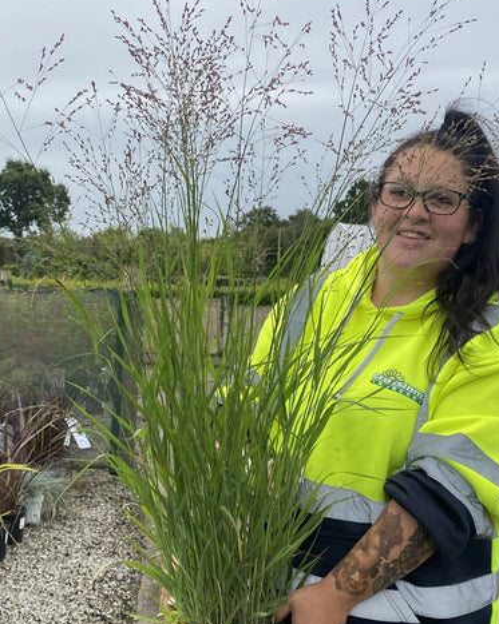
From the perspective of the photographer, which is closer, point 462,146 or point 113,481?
point 462,146

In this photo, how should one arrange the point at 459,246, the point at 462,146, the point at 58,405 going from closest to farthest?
the point at 462,146 → the point at 459,246 → the point at 58,405

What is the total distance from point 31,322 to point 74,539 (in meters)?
1.59

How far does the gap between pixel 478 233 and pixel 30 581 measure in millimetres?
2829

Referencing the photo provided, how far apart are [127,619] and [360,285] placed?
2.46m

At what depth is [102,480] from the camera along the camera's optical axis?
493 centimetres

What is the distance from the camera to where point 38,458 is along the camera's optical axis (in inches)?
163

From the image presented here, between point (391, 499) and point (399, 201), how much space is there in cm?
48

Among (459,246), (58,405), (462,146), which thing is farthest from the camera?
(58,405)

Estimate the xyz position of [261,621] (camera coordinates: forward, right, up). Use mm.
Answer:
(1114, 20, -507)

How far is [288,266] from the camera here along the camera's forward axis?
1.14 meters

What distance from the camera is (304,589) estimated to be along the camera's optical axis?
1092 mm

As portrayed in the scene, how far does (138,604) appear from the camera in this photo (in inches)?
125

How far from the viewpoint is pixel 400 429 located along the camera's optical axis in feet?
3.77

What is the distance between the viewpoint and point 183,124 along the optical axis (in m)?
0.96

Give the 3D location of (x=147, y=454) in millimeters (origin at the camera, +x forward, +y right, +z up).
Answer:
(1146, -169, -238)

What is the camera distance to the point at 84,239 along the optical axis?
1.05m

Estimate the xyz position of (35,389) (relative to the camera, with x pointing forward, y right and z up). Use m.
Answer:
(4.76, -1.47, -0.53)

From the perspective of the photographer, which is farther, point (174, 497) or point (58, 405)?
point (58, 405)

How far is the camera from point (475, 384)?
1.09 m

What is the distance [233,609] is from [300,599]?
0.11 metres

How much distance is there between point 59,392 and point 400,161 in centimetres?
402

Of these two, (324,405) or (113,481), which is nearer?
(324,405)
